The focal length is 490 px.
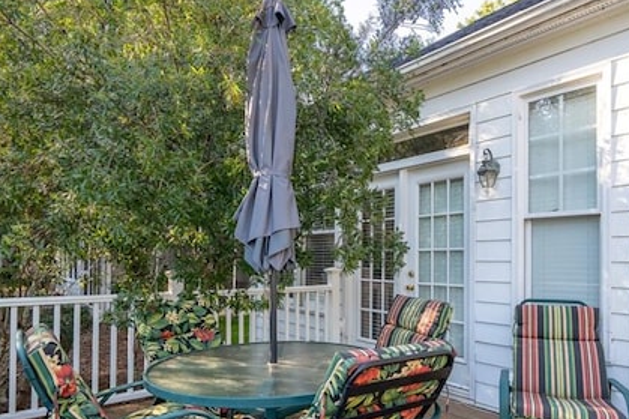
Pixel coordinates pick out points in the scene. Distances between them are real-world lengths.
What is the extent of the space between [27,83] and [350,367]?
3.41 m

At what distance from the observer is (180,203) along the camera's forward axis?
3.17m

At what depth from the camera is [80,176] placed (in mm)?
3187

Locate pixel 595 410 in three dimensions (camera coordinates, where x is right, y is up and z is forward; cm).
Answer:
(166, -119, 268)

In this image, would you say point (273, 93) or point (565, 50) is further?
point (565, 50)

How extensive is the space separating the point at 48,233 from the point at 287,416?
250 centimetres

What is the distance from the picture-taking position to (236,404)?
6.68 feet

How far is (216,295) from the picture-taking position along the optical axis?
12.7ft

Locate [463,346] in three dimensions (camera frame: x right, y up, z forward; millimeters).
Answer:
(1407, -1292, 4434)

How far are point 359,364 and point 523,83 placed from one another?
127 inches

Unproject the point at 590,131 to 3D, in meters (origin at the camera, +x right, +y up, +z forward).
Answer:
(2.08, 0.59, 3.55)

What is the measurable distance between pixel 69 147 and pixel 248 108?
1.33 m

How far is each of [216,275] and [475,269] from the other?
2246 millimetres

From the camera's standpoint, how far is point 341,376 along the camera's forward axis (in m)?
1.68

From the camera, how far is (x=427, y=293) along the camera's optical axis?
485cm

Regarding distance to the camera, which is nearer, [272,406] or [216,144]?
[272,406]

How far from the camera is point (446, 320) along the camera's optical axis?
10.5 ft

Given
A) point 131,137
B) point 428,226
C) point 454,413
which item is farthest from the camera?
point 428,226

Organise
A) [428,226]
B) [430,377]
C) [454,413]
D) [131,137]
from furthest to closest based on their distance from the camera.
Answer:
[428,226], [454,413], [131,137], [430,377]

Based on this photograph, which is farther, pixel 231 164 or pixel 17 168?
pixel 17 168

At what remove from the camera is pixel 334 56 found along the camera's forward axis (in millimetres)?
3747

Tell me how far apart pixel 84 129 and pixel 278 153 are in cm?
170

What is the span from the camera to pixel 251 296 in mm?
4562
